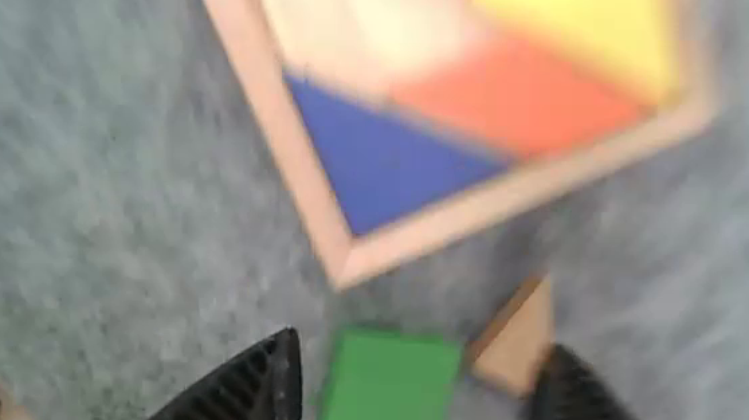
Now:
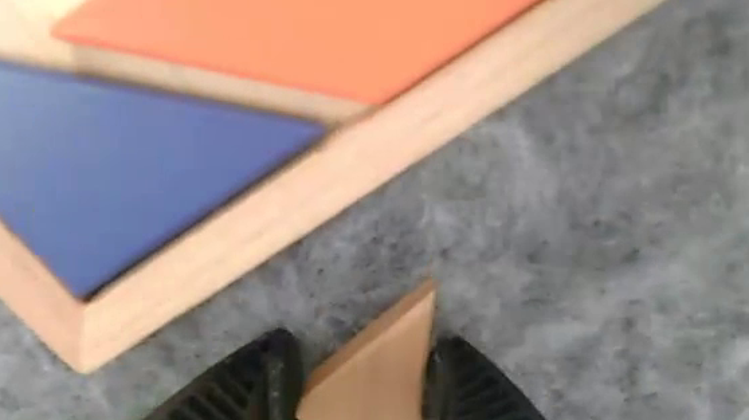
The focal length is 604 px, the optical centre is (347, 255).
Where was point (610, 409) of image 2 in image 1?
[647, 371]
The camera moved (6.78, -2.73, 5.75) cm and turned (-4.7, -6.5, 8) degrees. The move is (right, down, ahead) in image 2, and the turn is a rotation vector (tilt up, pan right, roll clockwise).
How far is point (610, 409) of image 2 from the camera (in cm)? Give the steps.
Match in image 1: (647, 371)
Lens distortion: small
Corrected for the turn = (647, 371) rotated by (4.7, 6.5, -8) degrees = (745, 276)
Disparity in x = 745 − 610 = 135 px
Pixels from centre = 745 − 347 = 398 px
Depth = (focal length × move right − pixels from centre × move ahead) / disparity = (604 × 6.78 − 398 × 5.75) / 135 = (4095.12 − 2288.5) / 135 = 1806.62 / 135 = 13.4 cm
